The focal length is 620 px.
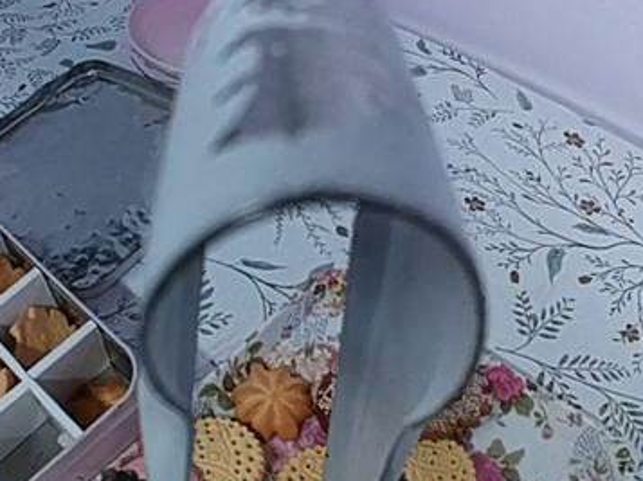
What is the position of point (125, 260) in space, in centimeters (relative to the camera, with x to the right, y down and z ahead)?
(-12.0, 1.3, 36.3)

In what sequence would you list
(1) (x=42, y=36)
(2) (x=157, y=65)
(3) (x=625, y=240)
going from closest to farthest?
(3) (x=625, y=240) → (2) (x=157, y=65) → (1) (x=42, y=36)

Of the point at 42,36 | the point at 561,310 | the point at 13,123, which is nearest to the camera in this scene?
the point at 561,310

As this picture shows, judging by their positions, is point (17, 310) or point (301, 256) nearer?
point (17, 310)

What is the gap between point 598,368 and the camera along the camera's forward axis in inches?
13.26

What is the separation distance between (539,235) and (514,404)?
0.434ft

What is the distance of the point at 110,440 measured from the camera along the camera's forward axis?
25.6cm

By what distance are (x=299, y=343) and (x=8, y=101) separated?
0.328 meters

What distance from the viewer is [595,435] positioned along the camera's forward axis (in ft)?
0.971

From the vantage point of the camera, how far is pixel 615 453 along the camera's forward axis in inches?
11.36

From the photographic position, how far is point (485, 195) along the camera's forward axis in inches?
16.62

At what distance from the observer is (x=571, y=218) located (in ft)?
1.354

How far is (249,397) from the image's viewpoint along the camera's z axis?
30.2cm

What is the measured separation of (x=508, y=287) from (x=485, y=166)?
0.356ft

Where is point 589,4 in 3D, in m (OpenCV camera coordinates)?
(0.229, -0.189, 0.454)

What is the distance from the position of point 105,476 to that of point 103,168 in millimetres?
227

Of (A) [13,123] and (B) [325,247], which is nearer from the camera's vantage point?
(B) [325,247]

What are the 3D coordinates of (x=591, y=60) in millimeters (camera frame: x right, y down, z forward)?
(239, -150, 485)

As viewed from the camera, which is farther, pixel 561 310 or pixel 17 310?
pixel 561 310

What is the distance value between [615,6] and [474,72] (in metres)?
0.139

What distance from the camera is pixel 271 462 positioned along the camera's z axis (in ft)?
0.946

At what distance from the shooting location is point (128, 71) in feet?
1.591

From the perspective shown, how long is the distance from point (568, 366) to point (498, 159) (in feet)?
0.571
